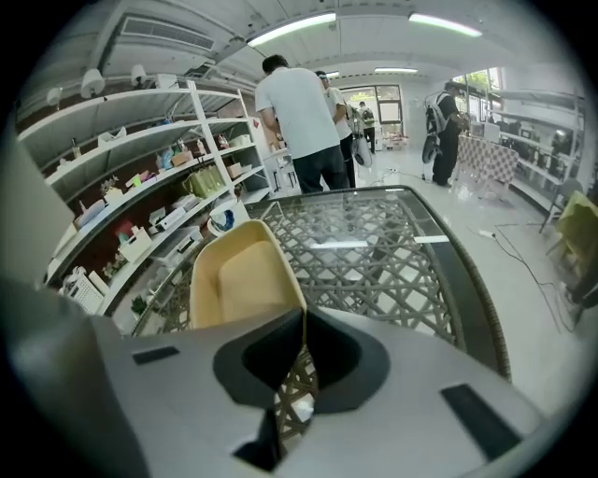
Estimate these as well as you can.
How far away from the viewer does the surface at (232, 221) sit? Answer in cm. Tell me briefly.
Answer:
I'd estimate 27.3 centimetres.
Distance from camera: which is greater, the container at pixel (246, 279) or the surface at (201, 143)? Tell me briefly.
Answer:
The surface at (201, 143) lies farther out.
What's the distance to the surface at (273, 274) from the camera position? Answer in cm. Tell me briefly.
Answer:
That's 15.2 centimetres.
